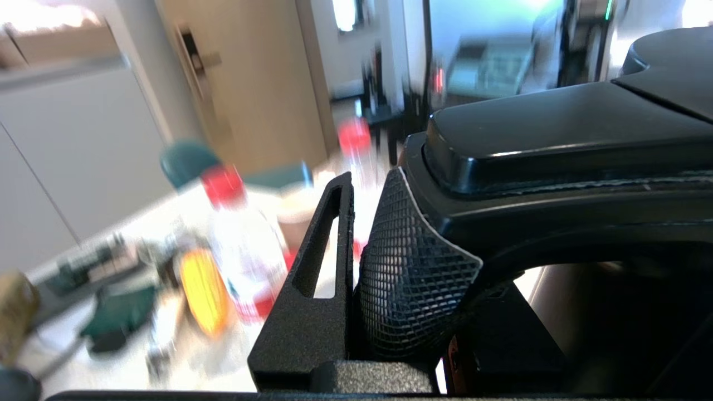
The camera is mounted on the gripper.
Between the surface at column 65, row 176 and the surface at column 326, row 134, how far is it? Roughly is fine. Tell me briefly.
About 2.0m apart.
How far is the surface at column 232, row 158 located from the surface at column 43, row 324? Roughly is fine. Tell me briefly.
It's about 2.0m.
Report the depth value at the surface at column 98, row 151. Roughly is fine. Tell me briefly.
It's 1.7m away.
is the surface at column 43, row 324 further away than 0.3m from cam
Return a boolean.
True
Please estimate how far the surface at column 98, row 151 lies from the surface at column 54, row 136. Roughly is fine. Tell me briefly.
The distance is about 0.2m.
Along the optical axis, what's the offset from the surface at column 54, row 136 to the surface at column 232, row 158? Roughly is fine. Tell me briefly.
Just about 0.9m.
